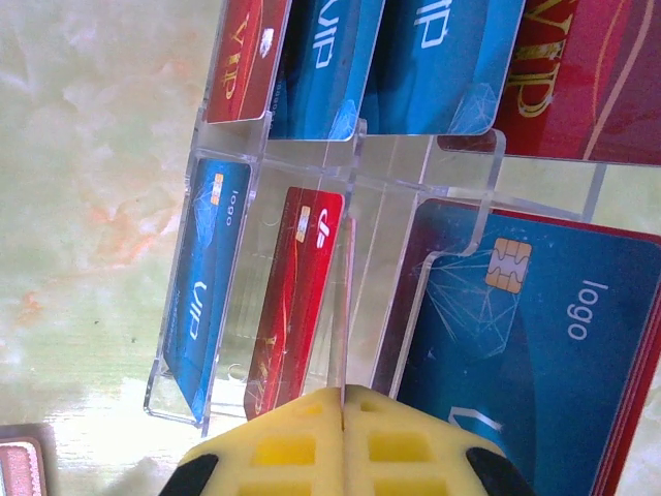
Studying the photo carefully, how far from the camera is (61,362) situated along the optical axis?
0.170 m

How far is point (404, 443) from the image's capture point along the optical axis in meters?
0.072

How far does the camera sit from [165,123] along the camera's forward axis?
162 millimetres

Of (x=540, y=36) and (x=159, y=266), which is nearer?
(x=540, y=36)

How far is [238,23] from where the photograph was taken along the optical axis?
5.66 inches

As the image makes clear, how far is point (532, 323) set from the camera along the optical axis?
81mm

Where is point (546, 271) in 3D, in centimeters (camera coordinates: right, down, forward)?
(4.3, 0.5, 8.1)

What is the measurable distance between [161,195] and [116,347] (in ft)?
0.225

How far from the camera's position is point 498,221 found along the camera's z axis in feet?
0.296

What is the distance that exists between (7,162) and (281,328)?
0.436 ft

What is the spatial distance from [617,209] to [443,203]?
137 millimetres

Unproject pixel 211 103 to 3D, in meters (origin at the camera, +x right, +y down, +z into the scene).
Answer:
(-0.048, -0.056, 0.156)

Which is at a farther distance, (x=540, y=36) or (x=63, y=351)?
(x=63, y=351)

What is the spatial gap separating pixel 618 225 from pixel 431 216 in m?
0.139

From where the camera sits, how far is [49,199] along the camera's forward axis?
161mm

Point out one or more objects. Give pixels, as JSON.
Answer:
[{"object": "clear acrylic rack", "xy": [383, 176]}]

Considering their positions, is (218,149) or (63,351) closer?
(218,149)

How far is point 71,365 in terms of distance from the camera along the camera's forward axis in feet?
0.560
